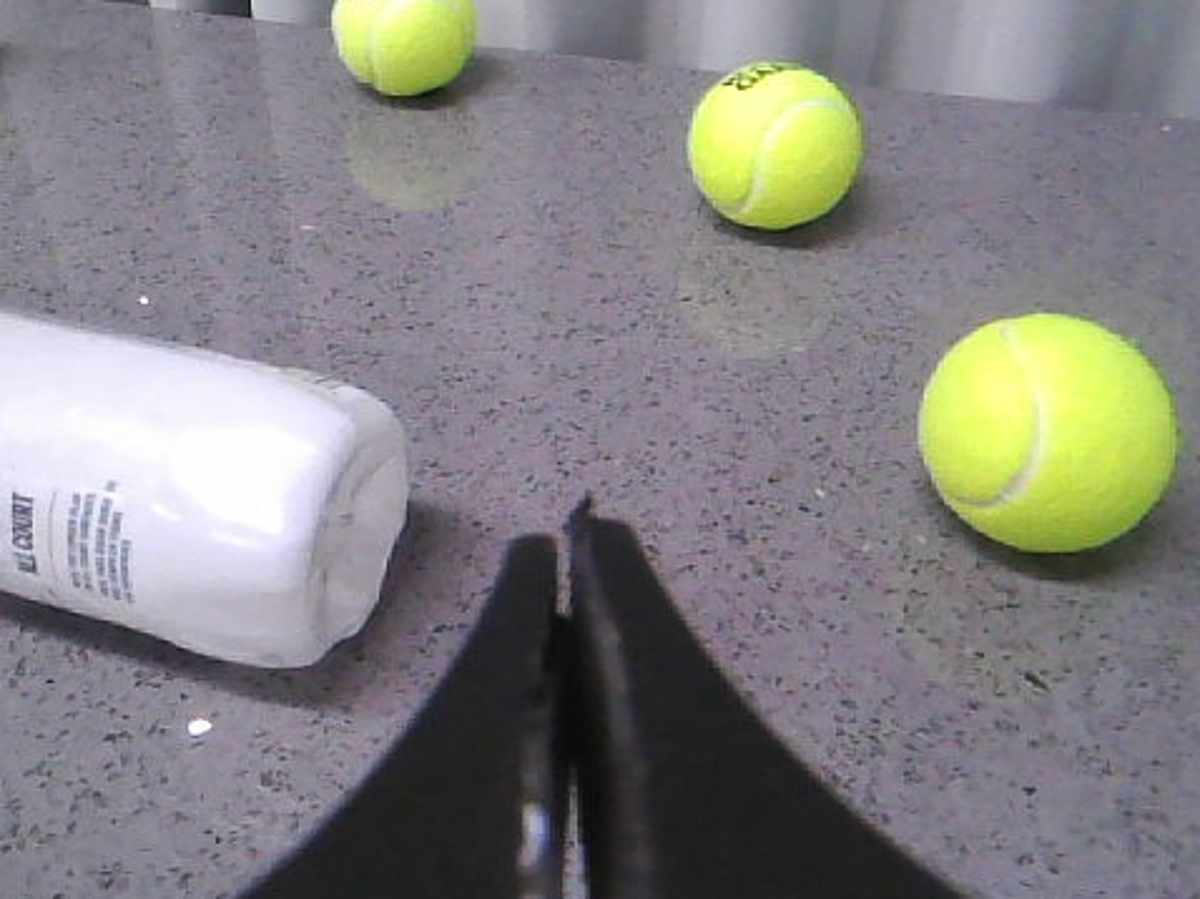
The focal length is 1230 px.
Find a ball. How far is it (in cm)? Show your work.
Location: (1045, 413)
Edge pixels: (1048, 315), (1048, 551)
Span in pixels = 551 - 315 = 236 px
Physical span: about 6.4 cm
Distance = focal length * physical span / span in pixels = 1230 * 6.4 / 236 = 33.4 cm
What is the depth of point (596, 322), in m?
0.443
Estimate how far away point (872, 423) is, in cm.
39.8
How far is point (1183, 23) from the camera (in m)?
0.591
